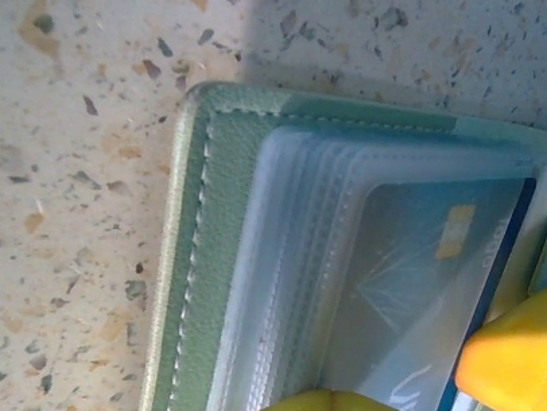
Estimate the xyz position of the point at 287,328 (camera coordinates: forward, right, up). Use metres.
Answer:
(0.084, 0.002, -0.020)

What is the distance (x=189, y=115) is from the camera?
0.073 m

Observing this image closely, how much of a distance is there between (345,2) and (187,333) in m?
0.057

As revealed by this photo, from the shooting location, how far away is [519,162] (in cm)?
10.7

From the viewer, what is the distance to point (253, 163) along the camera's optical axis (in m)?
0.078

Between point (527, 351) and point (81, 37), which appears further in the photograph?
point (527, 351)

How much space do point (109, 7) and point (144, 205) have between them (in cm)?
2.6

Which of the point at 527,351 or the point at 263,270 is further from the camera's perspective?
the point at 527,351

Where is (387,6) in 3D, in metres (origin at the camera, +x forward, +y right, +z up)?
(0.085, 0.019, 0.032)

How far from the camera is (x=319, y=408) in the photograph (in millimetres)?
80

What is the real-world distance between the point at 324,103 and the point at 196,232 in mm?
28

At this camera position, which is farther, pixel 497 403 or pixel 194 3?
pixel 497 403

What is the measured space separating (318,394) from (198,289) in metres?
0.027

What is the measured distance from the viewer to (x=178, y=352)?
0.273 ft

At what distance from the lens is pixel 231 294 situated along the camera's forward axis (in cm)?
8.4

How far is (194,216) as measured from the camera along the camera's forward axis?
0.076 m

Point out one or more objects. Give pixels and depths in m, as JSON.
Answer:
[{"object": "grey-green card holder", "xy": [191, 271], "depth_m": 0.079}]

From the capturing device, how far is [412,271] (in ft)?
0.318
